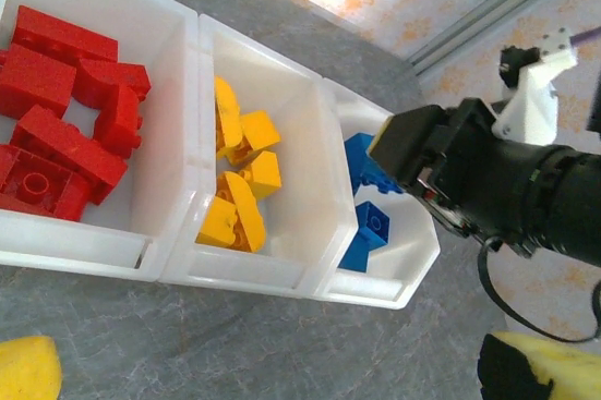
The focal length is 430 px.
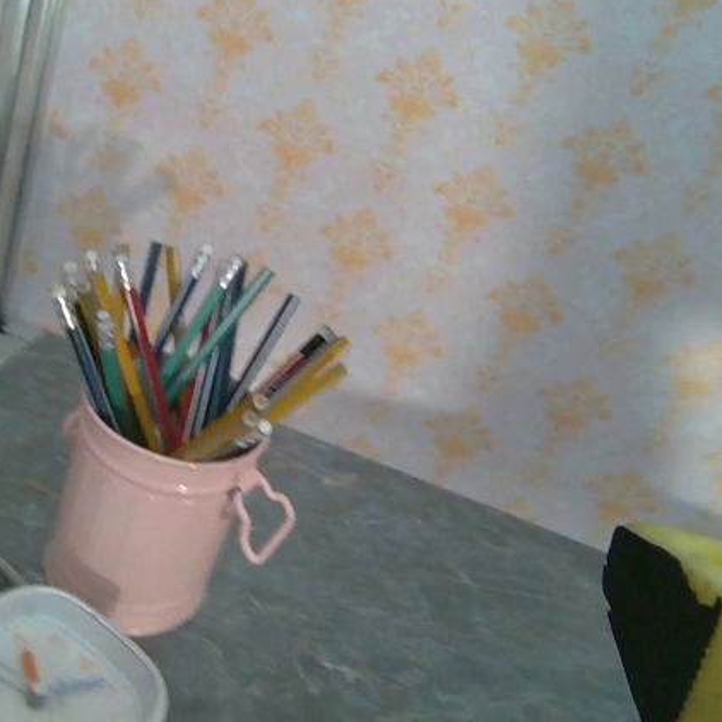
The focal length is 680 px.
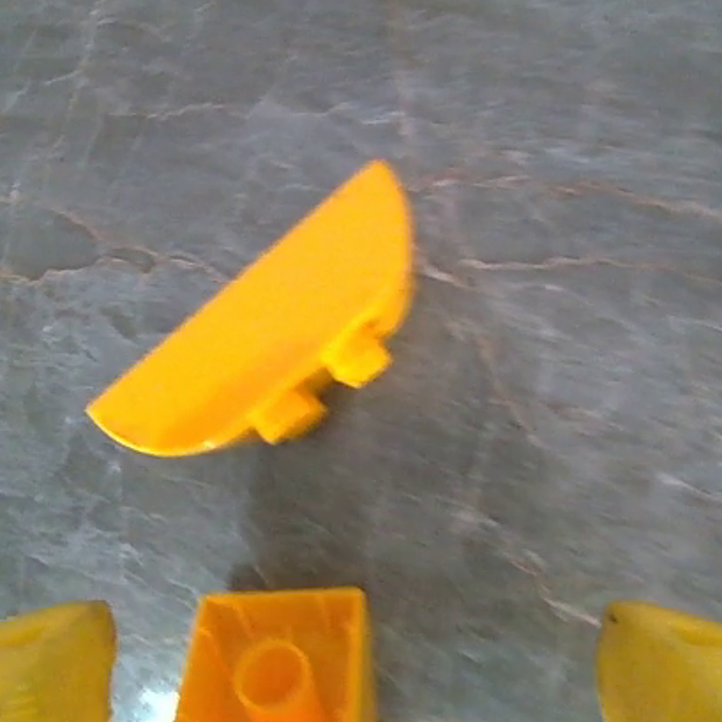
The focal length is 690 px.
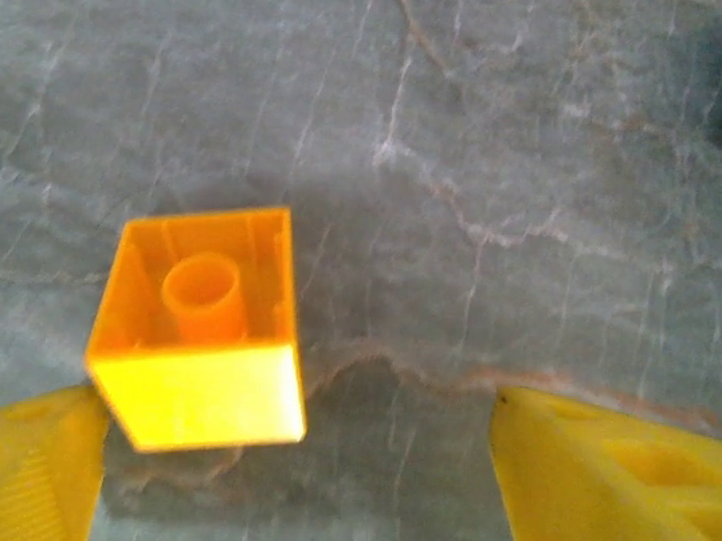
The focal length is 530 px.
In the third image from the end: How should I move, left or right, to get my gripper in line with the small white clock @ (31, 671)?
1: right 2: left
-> 2
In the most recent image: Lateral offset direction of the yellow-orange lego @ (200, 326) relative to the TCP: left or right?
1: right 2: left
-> 2
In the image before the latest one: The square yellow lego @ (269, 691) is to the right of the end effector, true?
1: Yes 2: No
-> 2
